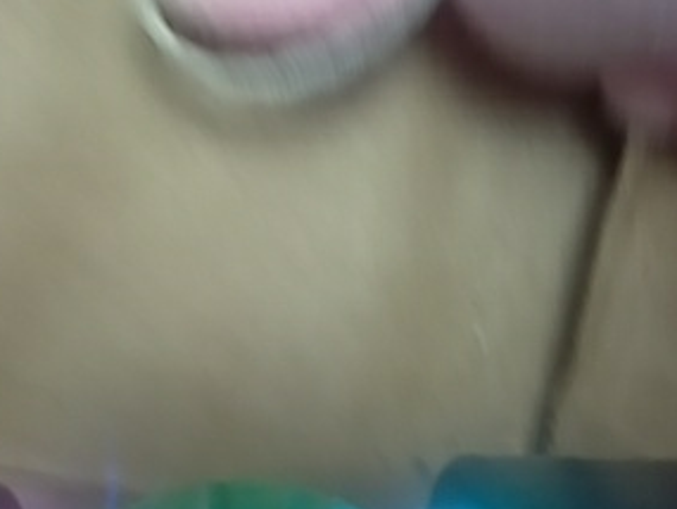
Tell me the distance between the camera and the spot at pixel (x=381, y=172). Give it in mm. A rough figure will do.
115 mm

Tell me the distance between the camera and the spot at pixel (x=131, y=324). Give it in mm. A rough figure will do.
102 mm

Tell me the distance between the camera and the spot at pixel (x=186, y=334). Give it in mm. A rough figure will do.
104 mm

Tell me the distance between the camera and the spot at pixel (x=243, y=310). Give it in mm. A rough figure will do.
106 mm

Tell me the distance between the camera and the spot at pixel (x=3, y=108). Give it in mm. A rough figure will do.
100 mm

Tell me the distance between the camera and the spot at pixel (x=538, y=434). Give it in mm. A rough figure will do.
115 mm

